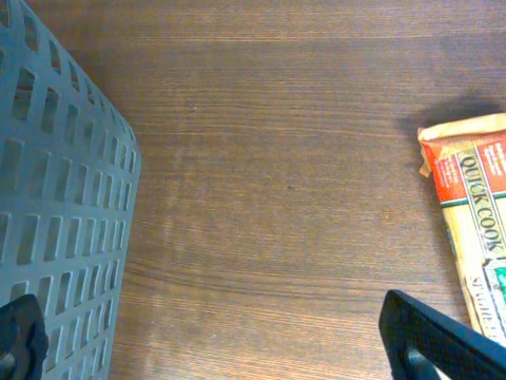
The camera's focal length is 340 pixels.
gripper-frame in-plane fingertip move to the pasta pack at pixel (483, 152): Right: 9.1 inches, down: 1.0 inches
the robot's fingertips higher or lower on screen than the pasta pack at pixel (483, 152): Lower
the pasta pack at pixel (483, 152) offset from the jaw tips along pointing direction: 8.1 inches
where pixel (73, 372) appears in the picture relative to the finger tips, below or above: Below
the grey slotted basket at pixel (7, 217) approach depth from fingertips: 2.9 inches
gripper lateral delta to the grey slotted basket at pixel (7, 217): Left: 4.0 inches
